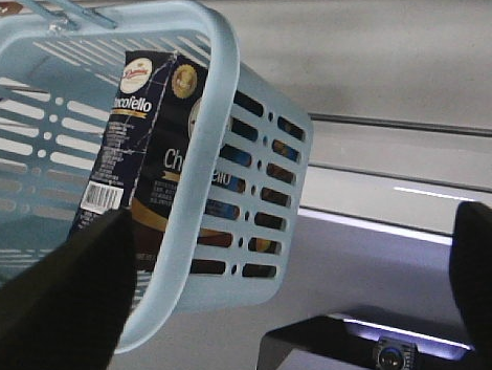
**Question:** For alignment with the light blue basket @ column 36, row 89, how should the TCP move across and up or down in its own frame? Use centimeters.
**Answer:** 21.5 cm to the left; 7.1 cm down

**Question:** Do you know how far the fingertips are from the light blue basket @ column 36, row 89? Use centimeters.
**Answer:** 39.6 cm

